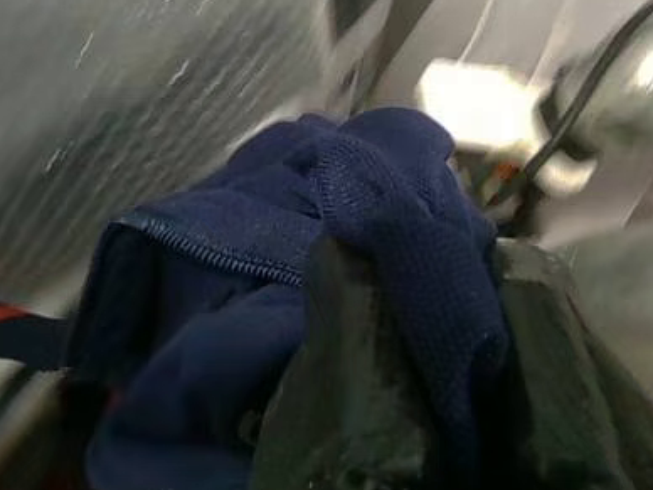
[request] What's the z-distance of the spot at <643, 430> from the camera?
A) 6.0 cm
B) 4.2 cm
[reply] A
[request] What's the z-distance of the navy garment near <244, 293> from the camera?
A) 2.9 cm
B) 11.3 cm
C) 1.5 cm
D) 5.8 cm
[reply] B
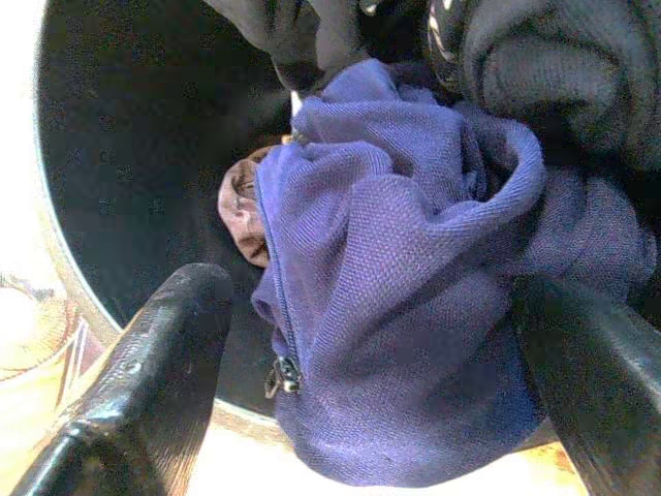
[request] What's the z-distance of the spot at <412, 199> from the camera?
A) 8.1 cm
B) 38.6 cm
C) 17.6 cm
[reply] A
[request] What's the z-distance of the spot at <46, 236> from the camera?
A) 8.2 cm
B) 38.9 cm
C) 3.8 cm
D) 17.9 cm
[reply] D
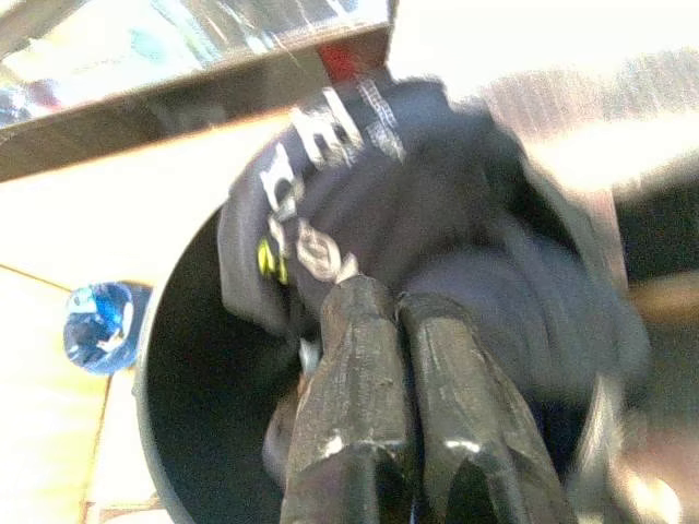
[request] What's the z-distance of the black garment near <360, 185> from the camera?
A) 245.0 cm
B) 23.5 cm
C) 51.3 cm
D) 112.1 cm
[reply] B
[request] What's the z-distance of the spot at <415, 248> from the camera?
A) 34.3 cm
B) 23.4 cm
C) 16.0 cm
[reply] B
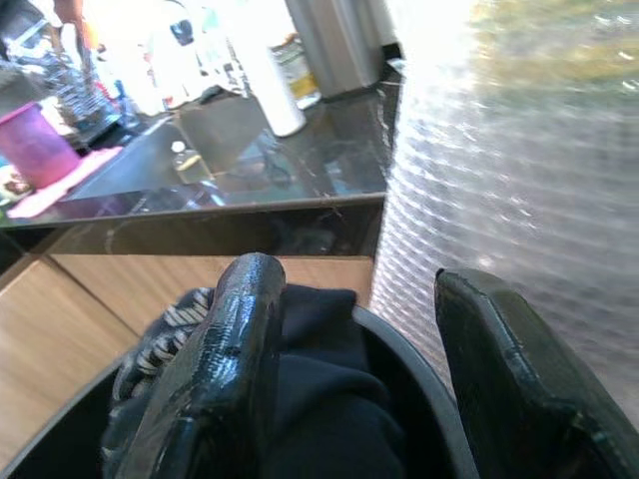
[request] What's the z-distance of the spot at <545, 94> from the camera?
A) 6.3 cm
B) 9.2 cm
C) 13.4 cm
[reply] C
[request] What's the z-distance of the spot at <54, 449> from the camera?
A) 51.4 cm
B) 36.1 cm
C) 25.3 cm
[reply] C
